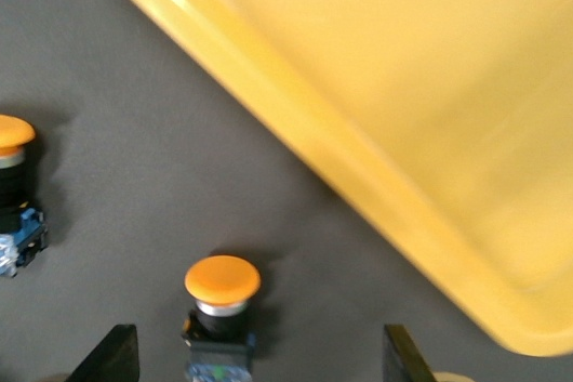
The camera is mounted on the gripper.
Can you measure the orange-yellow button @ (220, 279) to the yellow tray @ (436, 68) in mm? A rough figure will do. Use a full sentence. The actual distance between the orange-yellow button @ (220, 279) and the yellow tray @ (436, 68) is close to 154 millimetres.
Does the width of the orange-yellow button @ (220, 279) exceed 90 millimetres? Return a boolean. false
